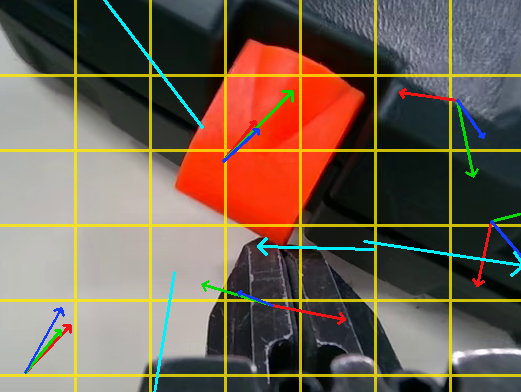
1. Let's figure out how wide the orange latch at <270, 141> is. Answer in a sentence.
The span of the orange latch at <270, 141> from edge to edge is 0.027 metres.
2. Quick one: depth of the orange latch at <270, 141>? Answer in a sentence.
Looking through the camera, the orange latch at <270, 141> is about 0.081 metres away.
